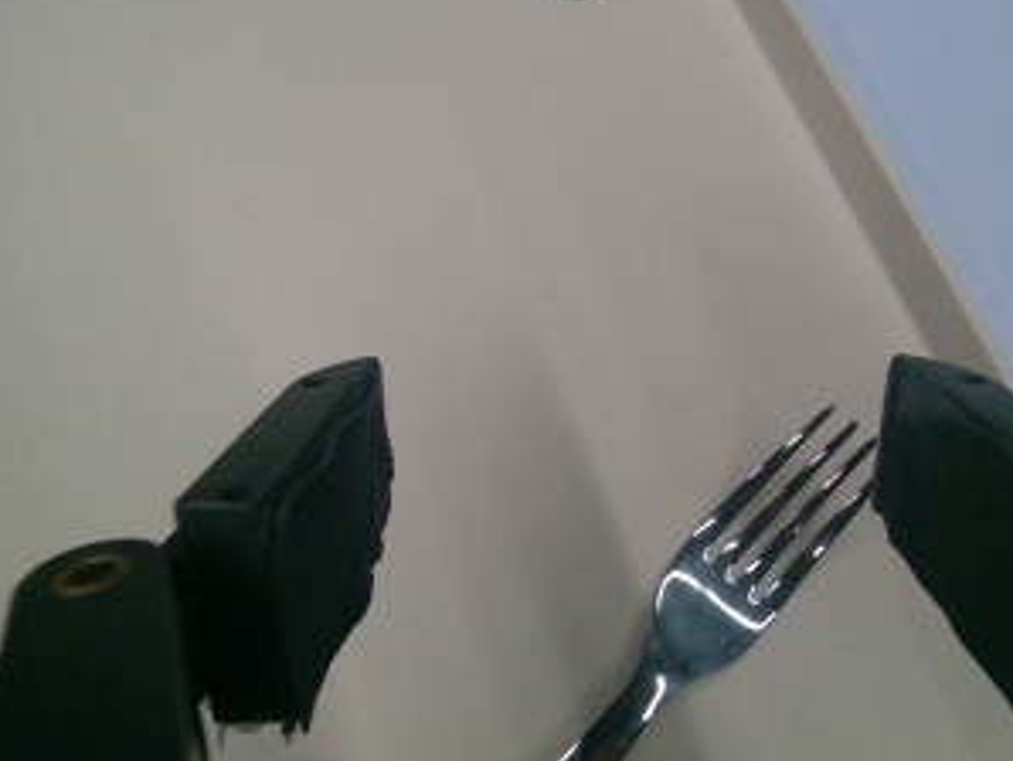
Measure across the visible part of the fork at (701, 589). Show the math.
Physical span ≈ 2.3 cm
Opposite edges: (671, 565), (756, 633)
Apparent span = √((756 − 671)² + (633 − 565)²) = 109 px
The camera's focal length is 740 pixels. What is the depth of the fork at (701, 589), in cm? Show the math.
Distance = focal length × physical span ÷ apparent span = 740 × 2.3 ÷ 109 = 15.6 cm
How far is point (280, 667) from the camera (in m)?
0.068
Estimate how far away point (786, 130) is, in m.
0.198
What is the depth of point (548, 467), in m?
0.170
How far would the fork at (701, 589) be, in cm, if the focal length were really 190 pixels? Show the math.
Distance = focal length × physical span ÷ apparent span = 190 × 2.3 ÷ 109 = 4.0 cm
